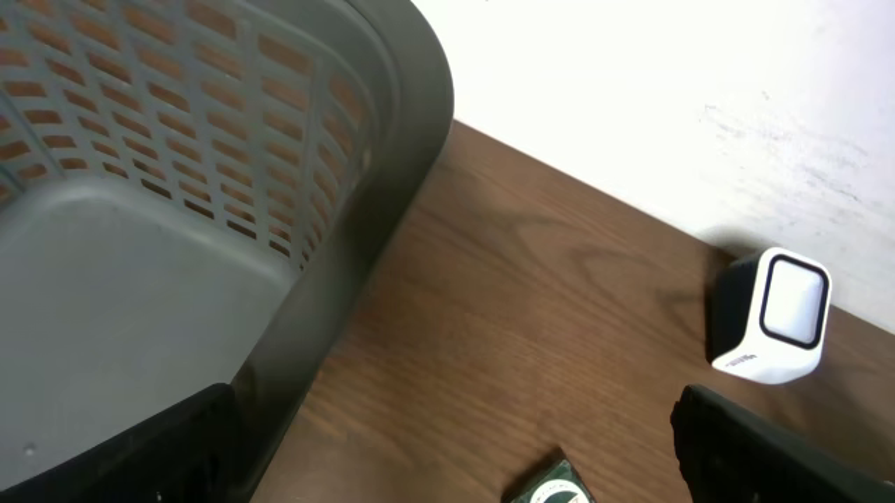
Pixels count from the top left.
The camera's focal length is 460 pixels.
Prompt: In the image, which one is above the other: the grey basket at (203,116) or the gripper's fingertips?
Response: the grey basket at (203,116)

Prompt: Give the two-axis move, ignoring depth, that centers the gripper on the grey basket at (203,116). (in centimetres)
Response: left 14.2 centimetres, then up 2.8 centimetres

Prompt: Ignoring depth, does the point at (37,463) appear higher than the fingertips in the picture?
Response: no

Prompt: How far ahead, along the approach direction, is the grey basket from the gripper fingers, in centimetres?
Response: approximately 19.6 centimetres

